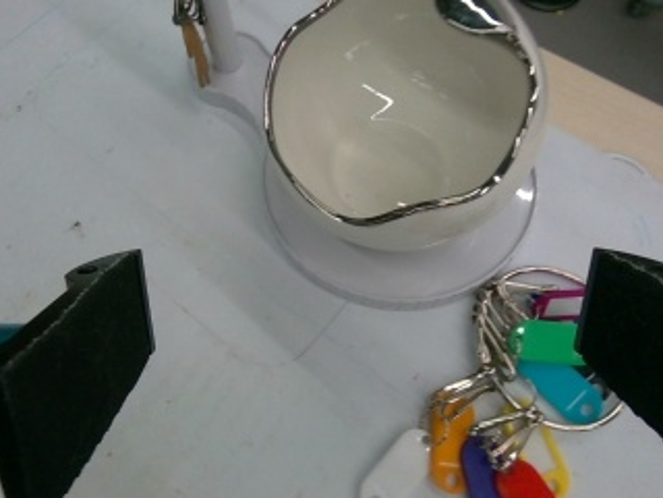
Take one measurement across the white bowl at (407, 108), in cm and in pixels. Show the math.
Physical size ≈ 12.5 cm
Edge pixels: (266, 125), (541, 125)
Apparent size = 541 - 266 = 275 px
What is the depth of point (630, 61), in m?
1.15
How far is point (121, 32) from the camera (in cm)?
34.9
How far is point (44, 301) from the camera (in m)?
0.27
